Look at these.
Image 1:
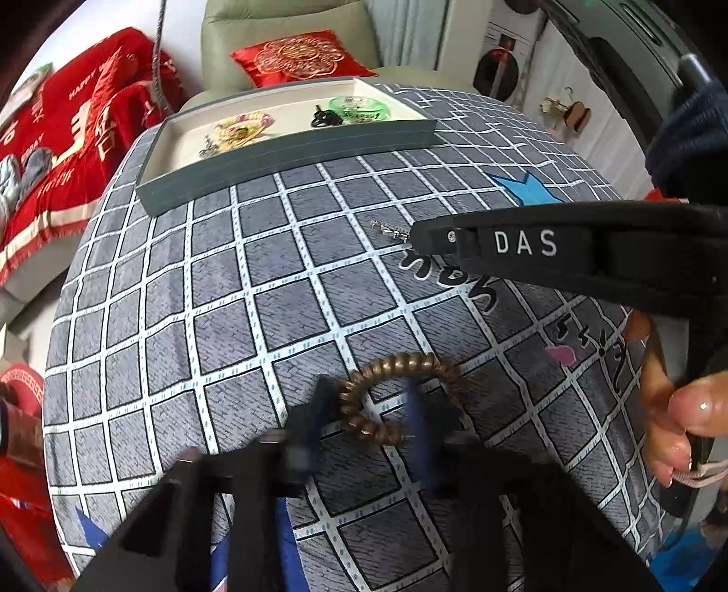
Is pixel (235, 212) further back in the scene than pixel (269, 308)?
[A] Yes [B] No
[A]

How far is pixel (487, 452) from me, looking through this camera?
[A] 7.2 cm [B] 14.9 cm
[A]

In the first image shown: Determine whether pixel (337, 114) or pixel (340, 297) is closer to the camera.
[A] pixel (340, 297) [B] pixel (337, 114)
[A]

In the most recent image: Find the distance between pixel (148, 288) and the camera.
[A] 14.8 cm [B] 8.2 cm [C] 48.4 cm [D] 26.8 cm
[A]

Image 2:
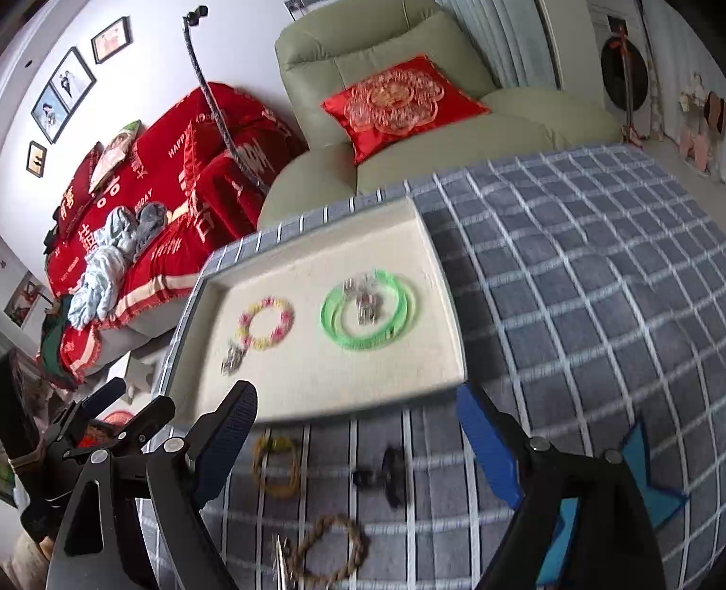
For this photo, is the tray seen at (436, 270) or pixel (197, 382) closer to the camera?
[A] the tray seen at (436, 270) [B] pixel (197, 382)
[A]

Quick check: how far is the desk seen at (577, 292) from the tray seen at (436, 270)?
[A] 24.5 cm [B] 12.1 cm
[B]

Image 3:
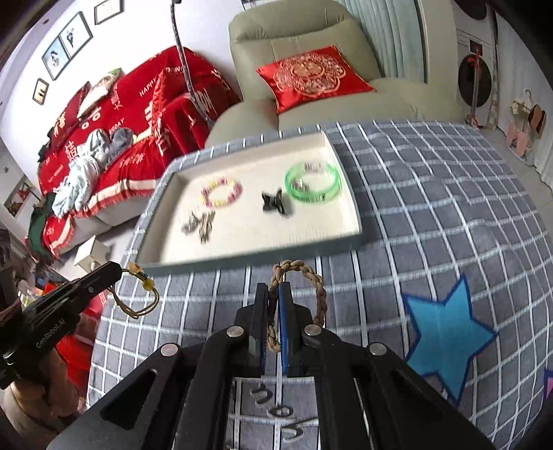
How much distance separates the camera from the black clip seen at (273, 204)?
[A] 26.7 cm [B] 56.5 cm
[A]

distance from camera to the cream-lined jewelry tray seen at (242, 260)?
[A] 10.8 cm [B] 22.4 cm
[B]

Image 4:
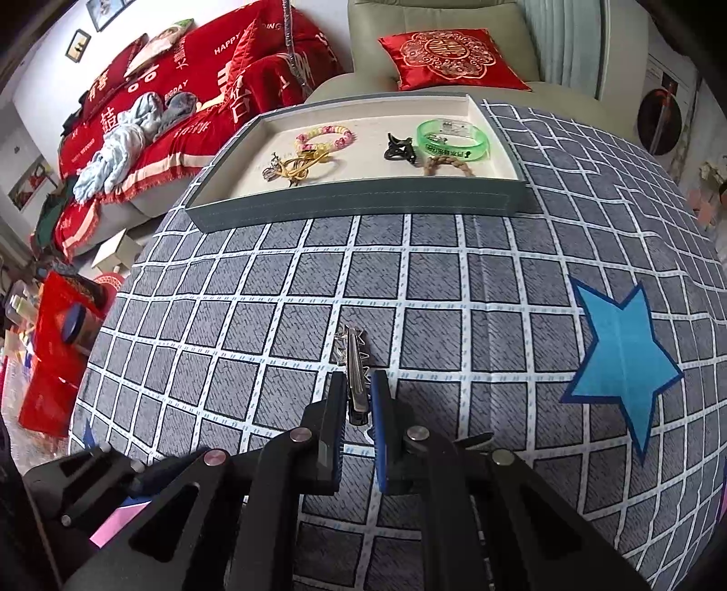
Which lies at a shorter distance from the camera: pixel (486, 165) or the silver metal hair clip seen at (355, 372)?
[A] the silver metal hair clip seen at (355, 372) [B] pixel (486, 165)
[A]

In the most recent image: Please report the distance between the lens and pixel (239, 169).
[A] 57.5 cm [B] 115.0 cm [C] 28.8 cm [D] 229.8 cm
[C]

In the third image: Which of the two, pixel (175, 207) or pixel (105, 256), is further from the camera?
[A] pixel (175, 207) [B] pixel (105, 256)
[B]

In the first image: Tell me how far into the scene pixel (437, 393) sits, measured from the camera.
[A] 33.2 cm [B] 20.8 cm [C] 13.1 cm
[C]

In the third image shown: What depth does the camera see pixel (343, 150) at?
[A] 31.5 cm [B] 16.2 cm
[A]

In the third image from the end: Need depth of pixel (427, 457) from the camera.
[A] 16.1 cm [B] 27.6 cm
[A]

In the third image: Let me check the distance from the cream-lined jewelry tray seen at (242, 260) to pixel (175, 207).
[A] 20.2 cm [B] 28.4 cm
[A]

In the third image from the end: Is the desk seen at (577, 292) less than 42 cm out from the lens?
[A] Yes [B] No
[A]

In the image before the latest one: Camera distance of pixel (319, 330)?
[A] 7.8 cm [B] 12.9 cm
[A]

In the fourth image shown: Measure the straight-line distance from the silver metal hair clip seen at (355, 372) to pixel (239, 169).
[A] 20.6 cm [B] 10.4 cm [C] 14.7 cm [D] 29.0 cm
[D]

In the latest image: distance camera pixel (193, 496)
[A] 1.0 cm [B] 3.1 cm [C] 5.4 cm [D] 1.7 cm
[C]

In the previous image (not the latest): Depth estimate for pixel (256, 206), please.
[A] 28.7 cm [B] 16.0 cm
[A]

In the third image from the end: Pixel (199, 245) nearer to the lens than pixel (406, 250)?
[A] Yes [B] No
[B]

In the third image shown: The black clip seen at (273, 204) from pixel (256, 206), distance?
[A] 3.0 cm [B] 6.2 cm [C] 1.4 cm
[A]

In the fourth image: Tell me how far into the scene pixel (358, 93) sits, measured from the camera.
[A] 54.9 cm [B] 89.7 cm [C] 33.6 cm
[A]

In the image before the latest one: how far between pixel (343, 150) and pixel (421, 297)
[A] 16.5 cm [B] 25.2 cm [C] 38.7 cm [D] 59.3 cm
[B]

